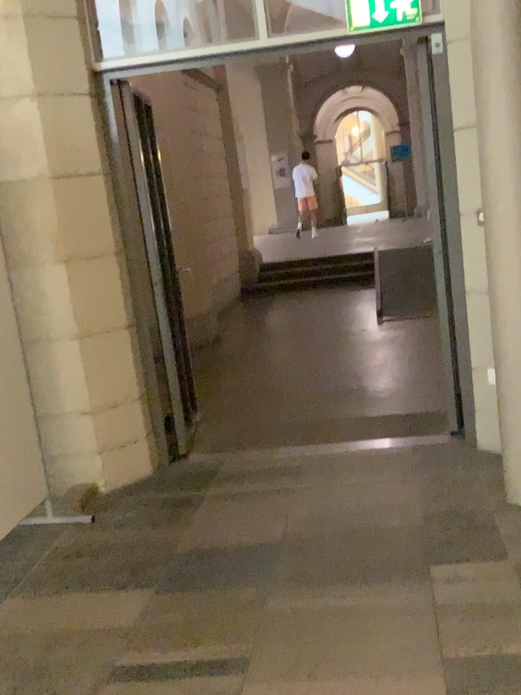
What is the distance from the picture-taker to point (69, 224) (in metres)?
4.36

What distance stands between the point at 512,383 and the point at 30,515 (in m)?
2.30

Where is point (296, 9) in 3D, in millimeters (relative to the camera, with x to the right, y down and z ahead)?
(185, -1714, 4311)

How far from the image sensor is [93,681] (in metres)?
2.69

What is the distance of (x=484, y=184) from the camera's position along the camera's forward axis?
3405 millimetres

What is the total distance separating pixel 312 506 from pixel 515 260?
4.71 feet

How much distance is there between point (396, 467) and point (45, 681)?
215 centimetres

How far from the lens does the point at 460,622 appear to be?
2745mm

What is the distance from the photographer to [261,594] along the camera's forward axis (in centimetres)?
312

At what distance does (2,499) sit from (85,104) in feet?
6.55

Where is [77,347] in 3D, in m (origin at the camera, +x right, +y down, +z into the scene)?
(-0.93, 0.00, 4.39)

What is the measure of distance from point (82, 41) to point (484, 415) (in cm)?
277

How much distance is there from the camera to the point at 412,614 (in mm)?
2834

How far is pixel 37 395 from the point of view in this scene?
169 inches

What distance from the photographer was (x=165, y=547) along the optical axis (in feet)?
12.1

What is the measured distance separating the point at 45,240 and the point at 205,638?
226cm

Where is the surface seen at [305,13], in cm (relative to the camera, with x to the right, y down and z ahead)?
(23, -169, 430)

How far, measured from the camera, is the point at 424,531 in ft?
11.5
